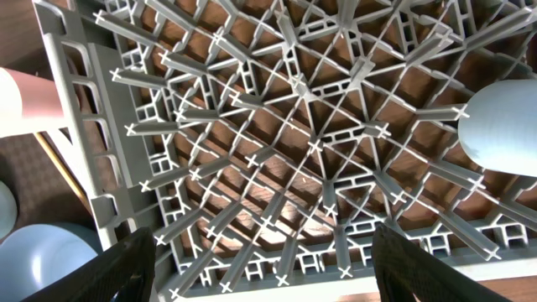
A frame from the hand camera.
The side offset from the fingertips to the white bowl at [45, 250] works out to 31.6 centimetres to the left.
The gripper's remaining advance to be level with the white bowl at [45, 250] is 21.7 centimetres.
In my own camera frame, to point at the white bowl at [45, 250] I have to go down.
